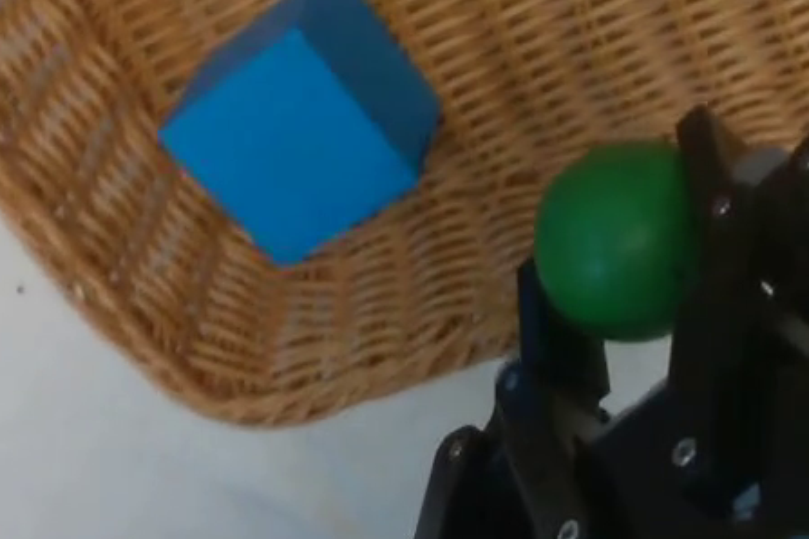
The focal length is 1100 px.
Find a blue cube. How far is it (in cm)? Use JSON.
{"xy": [306, 122], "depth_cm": 28.1}
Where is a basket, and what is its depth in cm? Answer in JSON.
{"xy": [563, 40], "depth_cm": 31.8}
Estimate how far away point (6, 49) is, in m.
0.305
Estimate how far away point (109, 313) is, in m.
0.330
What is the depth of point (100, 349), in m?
0.417
